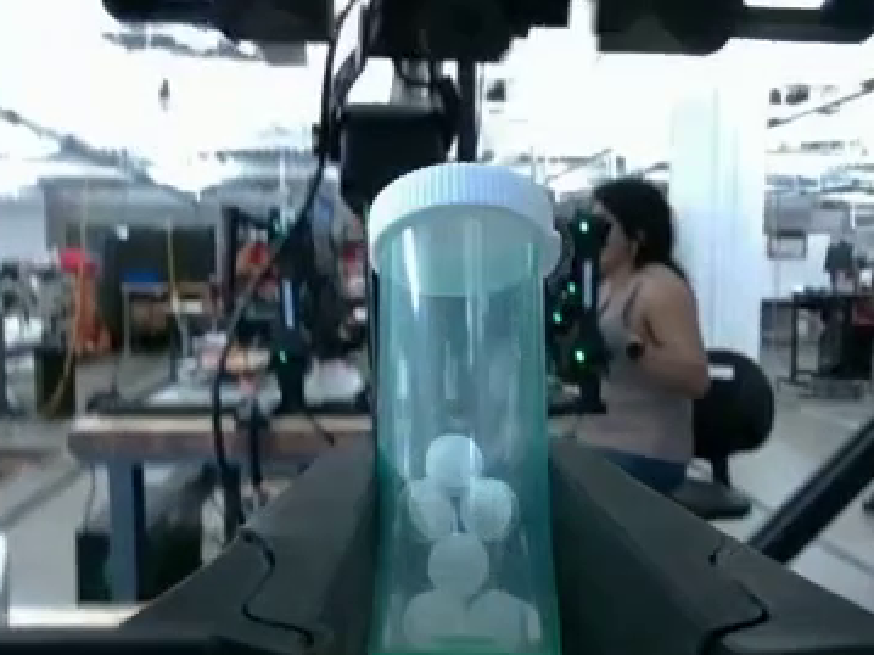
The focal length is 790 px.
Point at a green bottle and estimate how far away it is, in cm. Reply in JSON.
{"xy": [461, 429], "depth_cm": 9.9}
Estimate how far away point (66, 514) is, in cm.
354.3
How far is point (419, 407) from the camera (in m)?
0.101
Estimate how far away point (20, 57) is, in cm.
479.9
